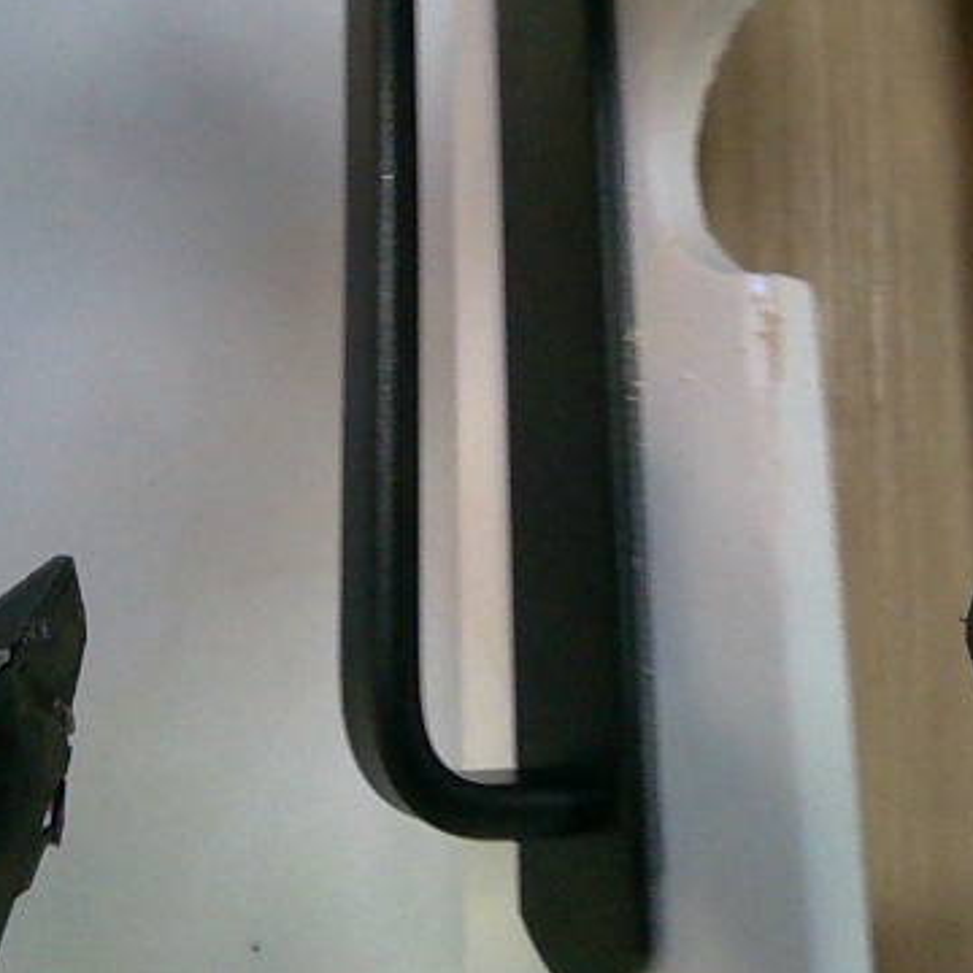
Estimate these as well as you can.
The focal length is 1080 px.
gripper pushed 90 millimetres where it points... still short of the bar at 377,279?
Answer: no
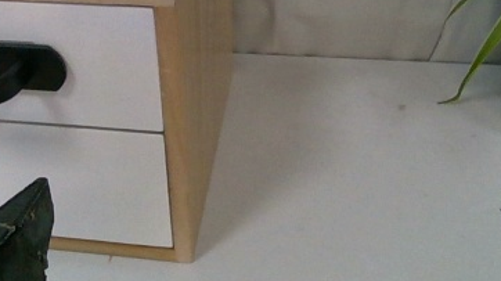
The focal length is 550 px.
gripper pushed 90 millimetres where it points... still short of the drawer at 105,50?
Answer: yes
